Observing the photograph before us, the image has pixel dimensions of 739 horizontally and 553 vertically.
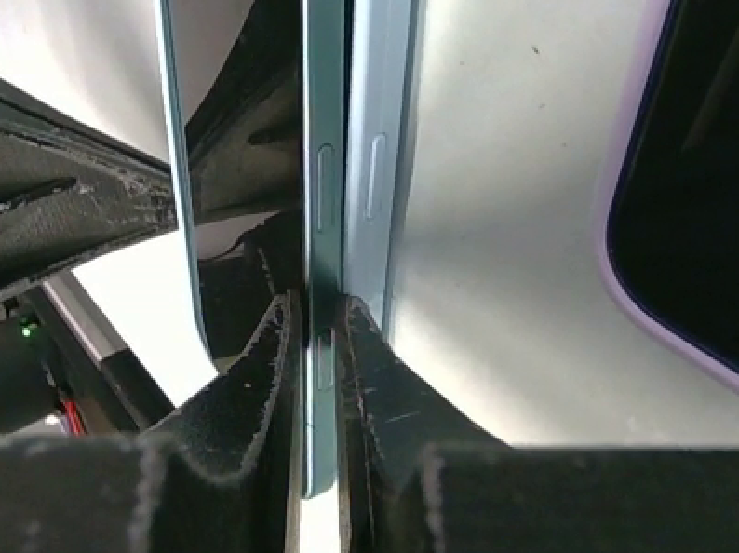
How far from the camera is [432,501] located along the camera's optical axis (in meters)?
0.034

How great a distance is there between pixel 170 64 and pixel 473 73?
0.084 metres

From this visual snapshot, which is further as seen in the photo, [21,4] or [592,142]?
[21,4]

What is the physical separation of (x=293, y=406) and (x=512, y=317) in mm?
54

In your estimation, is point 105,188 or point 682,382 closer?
point 682,382

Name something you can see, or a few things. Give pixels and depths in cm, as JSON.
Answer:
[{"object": "pale blue phone case", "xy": [378, 56], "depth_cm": 11.8}]

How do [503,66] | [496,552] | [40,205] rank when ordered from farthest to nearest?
1. [40,205]
2. [503,66]
3. [496,552]

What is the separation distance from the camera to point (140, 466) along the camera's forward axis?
0.112ft

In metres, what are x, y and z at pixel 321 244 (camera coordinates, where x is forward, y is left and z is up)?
(0.137, 0.009, 0.006)

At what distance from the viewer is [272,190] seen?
141 mm

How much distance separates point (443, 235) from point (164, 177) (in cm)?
9.7

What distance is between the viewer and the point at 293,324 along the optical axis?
0.127m

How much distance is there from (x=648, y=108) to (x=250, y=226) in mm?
93

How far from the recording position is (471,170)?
12.5cm

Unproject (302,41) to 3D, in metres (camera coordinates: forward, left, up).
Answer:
(0.115, 0.011, 0.038)

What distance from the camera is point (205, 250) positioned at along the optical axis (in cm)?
18.7

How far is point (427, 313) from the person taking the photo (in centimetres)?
15.0

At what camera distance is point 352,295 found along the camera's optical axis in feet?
0.480
